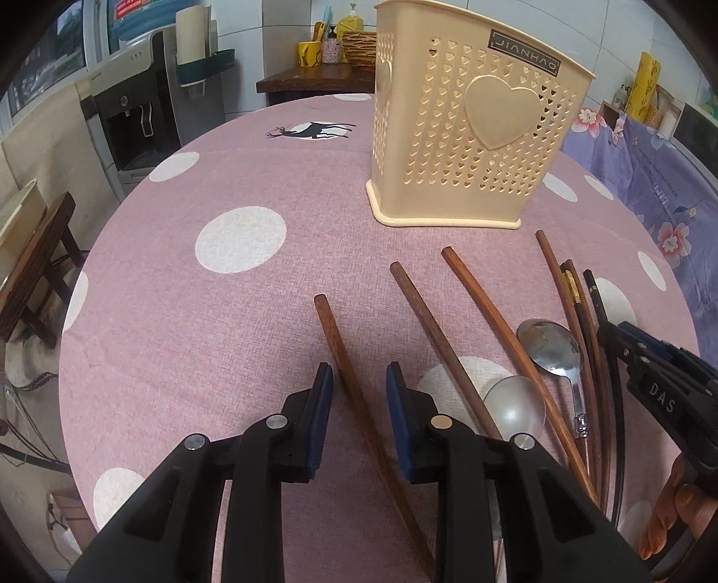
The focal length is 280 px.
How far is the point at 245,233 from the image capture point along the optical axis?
180mm

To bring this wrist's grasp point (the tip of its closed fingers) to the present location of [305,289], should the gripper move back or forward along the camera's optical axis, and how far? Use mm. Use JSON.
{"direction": "forward", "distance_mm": 25}

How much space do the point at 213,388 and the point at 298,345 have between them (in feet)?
0.165

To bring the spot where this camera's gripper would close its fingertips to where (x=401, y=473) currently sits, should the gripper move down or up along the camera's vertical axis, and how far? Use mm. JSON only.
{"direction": "down", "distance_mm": 41}

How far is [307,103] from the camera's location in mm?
365

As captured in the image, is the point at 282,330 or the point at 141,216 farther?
the point at 141,216

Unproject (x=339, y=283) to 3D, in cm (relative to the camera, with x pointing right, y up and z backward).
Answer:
(-1.2, 1.0, -16.0)

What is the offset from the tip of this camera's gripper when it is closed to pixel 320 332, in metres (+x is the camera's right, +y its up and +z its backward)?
(-0.020, 0.018, -0.010)

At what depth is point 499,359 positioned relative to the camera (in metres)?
0.137

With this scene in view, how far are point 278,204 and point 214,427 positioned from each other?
16.4cm

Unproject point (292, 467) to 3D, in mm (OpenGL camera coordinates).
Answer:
(-18, -46, -64)

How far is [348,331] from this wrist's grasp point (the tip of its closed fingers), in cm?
2.3

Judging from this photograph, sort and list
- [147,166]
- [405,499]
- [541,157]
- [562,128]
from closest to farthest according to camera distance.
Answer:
[405,499]
[562,128]
[541,157]
[147,166]

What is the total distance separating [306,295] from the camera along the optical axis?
153 millimetres

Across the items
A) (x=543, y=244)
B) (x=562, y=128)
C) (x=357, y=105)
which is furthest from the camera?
(x=357, y=105)

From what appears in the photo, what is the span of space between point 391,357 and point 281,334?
57 millimetres

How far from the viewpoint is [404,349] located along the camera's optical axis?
0.454 ft

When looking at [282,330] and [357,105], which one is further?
[357,105]

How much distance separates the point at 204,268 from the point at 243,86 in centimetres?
81.9

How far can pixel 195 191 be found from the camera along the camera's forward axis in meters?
0.211

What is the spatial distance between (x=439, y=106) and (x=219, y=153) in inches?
10.12

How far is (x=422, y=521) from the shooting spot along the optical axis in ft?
0.295

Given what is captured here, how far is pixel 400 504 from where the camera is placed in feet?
0.308

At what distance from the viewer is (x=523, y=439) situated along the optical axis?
0.213 ft

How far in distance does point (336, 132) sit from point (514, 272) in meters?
0.255

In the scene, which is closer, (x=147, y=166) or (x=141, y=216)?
(x=141, y=216)

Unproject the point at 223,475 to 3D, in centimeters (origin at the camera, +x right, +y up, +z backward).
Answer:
(-4.2, -5.4, -6.5)
